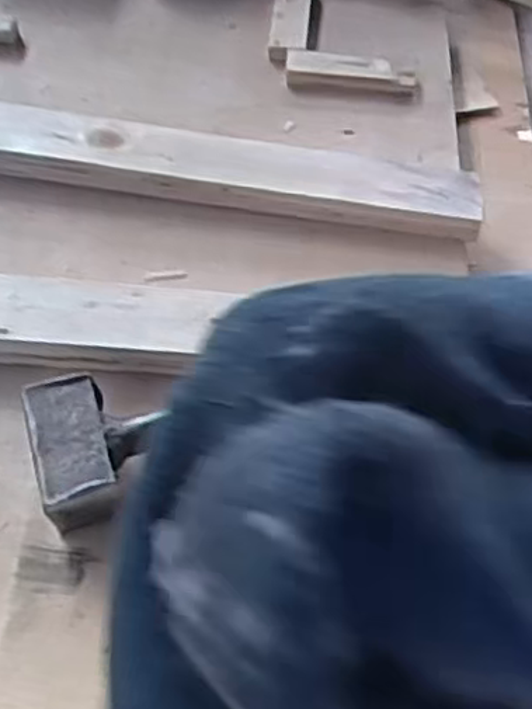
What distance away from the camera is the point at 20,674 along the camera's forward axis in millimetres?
448

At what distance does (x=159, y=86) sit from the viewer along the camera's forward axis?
74.7 centimetres

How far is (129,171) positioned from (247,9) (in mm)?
253

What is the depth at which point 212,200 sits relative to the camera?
66.3 centimetres

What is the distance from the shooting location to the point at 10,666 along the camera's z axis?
1.481ft

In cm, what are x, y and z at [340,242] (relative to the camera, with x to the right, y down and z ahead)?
(5.3, -7.7, 64.4)

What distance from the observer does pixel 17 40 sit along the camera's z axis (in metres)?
0.78

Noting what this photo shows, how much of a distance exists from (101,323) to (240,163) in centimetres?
17.7

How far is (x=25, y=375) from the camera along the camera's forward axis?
0.56 m

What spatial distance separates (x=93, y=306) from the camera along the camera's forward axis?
0.57m

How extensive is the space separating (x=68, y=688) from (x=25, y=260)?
0.997ft

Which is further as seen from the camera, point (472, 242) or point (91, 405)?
point (472, 242)

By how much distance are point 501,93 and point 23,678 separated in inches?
24.64

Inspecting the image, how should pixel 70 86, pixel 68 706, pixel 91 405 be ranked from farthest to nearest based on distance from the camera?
pixel 70 86
pixel 91 405
pixel 68 706

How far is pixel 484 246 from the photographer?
0.69 metres

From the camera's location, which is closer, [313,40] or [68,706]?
[68,706]

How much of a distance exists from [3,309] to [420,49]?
0.45 m

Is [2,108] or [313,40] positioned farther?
[313,40]

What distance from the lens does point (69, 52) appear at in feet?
2.54

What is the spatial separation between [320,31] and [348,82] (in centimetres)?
6.9

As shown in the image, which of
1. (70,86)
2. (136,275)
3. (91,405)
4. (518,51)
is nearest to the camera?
(91,405)

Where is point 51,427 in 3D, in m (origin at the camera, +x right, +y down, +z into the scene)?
(-0.115, 0.040, 0.507)

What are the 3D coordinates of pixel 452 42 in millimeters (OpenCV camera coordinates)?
(171, -282, 848)
